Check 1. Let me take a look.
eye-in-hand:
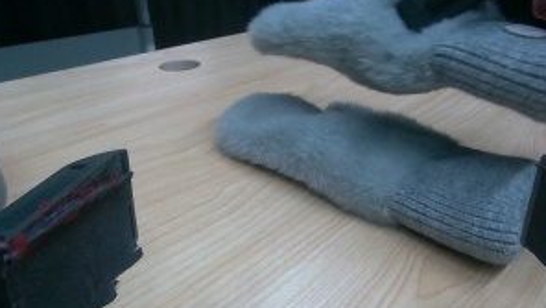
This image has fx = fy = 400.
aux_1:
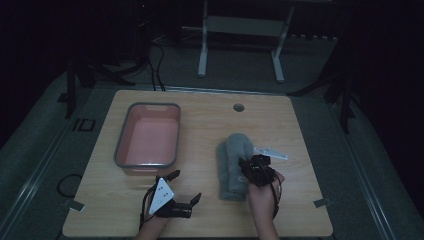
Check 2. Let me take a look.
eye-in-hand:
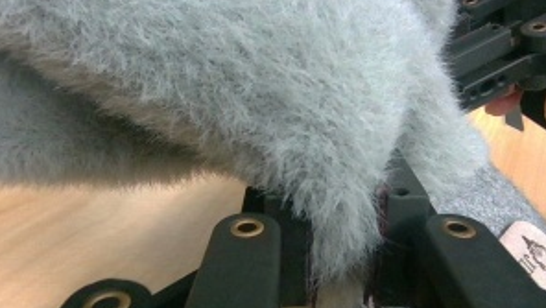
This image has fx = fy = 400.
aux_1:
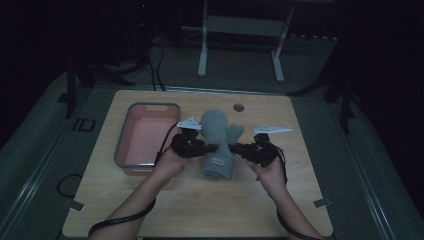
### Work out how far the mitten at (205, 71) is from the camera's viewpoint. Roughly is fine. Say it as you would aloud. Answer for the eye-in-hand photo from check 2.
Eight centimetres.

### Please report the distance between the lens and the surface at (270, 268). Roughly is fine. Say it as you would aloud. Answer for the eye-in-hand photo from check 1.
Nineteen centimetres.

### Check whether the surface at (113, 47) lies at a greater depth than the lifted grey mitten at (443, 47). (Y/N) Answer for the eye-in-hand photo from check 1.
Y.

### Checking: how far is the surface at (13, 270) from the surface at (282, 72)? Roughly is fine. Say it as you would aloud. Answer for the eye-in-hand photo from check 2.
Twenty centimetres.

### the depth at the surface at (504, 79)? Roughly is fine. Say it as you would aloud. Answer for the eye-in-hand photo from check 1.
Eighteen centimetres.

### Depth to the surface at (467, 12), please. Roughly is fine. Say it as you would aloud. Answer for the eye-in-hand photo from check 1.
Twenty centimetres.

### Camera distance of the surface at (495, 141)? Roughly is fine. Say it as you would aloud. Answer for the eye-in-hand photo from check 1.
Thirty centimetres.

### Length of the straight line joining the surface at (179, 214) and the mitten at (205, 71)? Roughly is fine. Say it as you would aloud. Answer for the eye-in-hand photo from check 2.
Nineteen centimetres.

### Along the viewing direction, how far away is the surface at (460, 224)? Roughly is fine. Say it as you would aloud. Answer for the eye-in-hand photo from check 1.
Eighteen centimetres.

